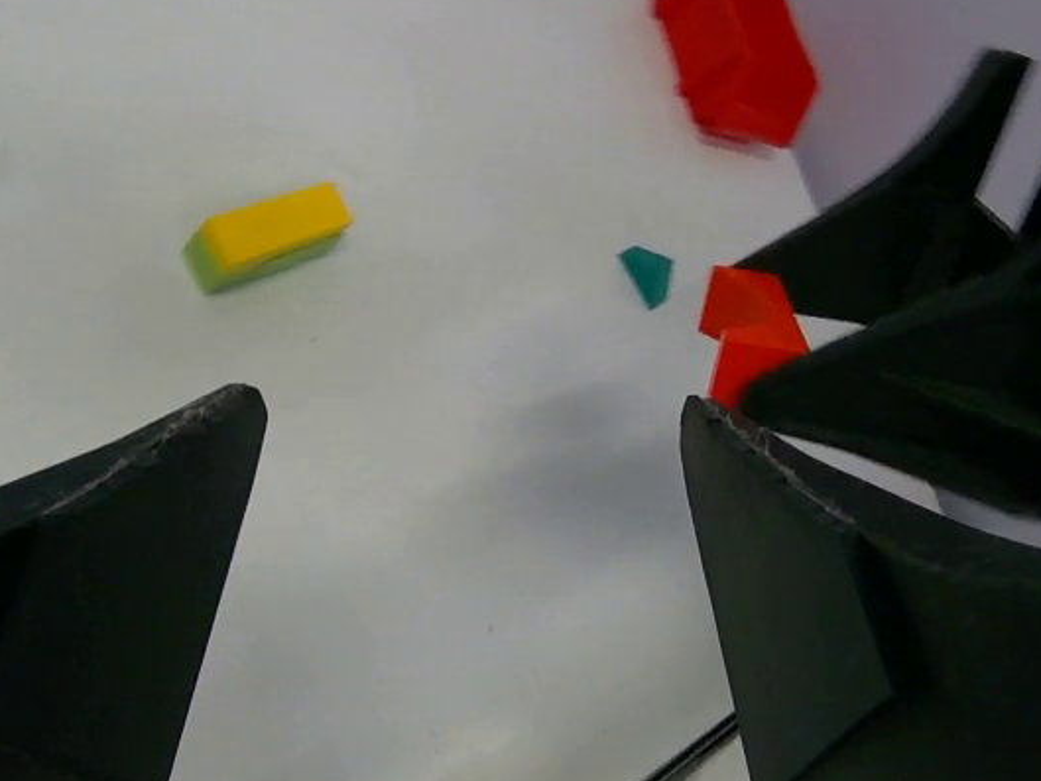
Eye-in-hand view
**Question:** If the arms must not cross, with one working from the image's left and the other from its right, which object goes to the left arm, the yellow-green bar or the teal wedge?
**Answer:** The yellow-green bar.

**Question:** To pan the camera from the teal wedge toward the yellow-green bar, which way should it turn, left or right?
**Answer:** Left.

